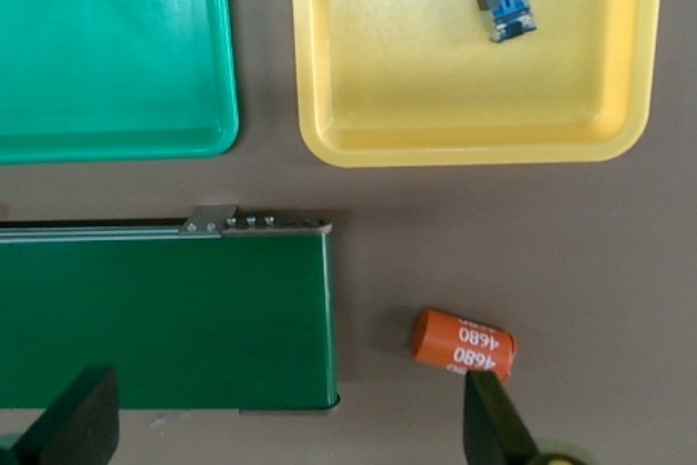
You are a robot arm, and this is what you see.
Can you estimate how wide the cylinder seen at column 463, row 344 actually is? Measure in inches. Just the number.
1.7
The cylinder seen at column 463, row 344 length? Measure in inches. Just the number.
3.4
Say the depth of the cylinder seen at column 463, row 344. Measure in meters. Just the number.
0.489
